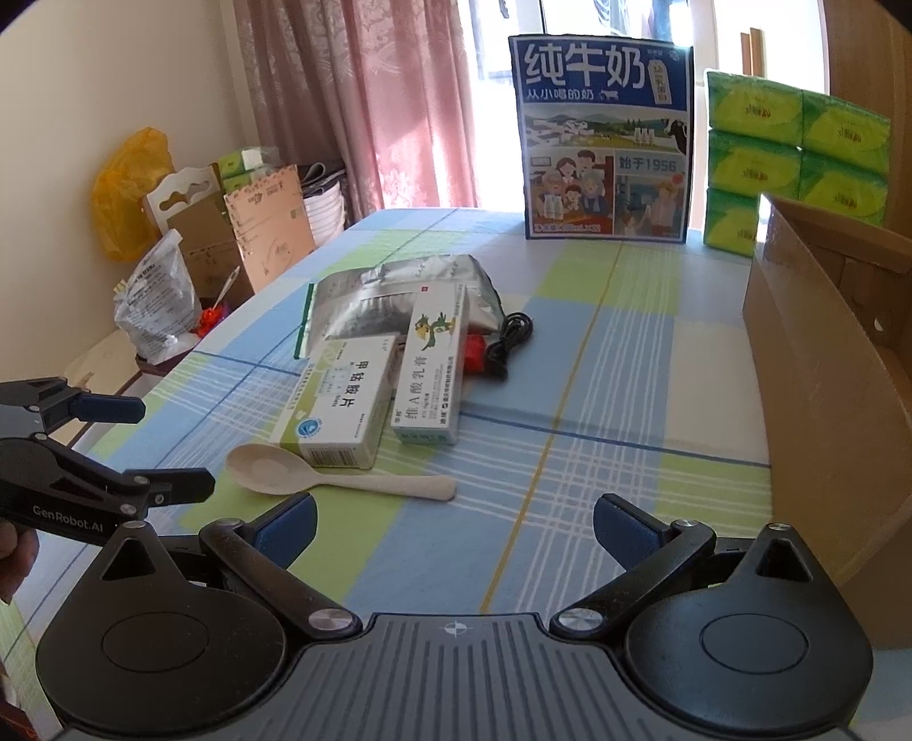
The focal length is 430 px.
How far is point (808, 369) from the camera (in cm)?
17.8
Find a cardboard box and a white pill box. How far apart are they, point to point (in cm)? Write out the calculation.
Cardboard box: at (809, 366), depth ≈ 17.7 cm
White pill box: at (426, 407), depth ≈ 27.8 cm
Gap across the image ≈ 21.8 cm
Depth gap = 27.8 − 17.7 = 10.1 cm
Straight-line distance = √(gap across the image² + depth gap²) = √(21.8² + 10.1²) = 24.0 cm
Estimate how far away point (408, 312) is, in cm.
36.0
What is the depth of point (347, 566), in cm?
22.1
